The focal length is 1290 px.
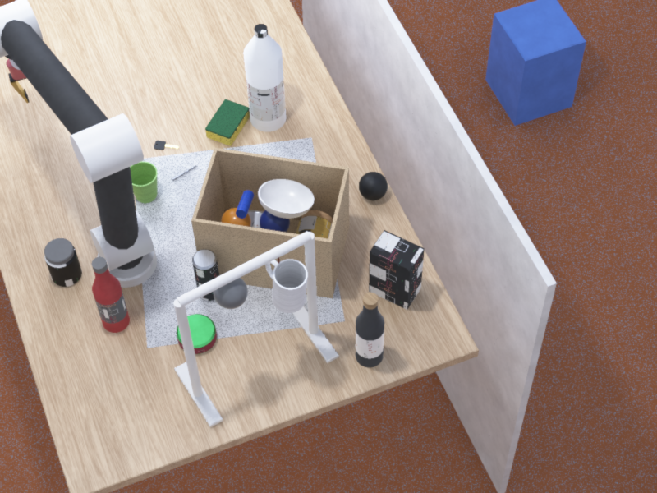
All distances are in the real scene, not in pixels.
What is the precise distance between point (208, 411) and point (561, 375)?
54.57 inches

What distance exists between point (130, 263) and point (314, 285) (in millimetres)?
466

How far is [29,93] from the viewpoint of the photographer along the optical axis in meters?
3.199

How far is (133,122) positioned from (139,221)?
428 mm

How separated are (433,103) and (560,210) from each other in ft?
3.977

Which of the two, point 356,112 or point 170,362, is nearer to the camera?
point 170,362

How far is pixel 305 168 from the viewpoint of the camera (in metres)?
2.798

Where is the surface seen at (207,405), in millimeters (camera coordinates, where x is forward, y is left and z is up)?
(2690, 253, -332)

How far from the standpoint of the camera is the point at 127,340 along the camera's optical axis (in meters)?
2.795

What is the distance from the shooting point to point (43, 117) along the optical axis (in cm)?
315.5

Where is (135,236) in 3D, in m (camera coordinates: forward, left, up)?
(2.774, 0.415, 0.022)

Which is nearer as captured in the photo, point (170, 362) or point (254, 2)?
point (170, 362)

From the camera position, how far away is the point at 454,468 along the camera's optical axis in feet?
11.669

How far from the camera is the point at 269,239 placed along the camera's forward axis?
2702 mm

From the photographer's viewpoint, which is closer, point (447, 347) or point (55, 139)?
point (447, 347)

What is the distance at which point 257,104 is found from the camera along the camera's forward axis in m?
3.042

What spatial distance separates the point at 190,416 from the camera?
2690mm
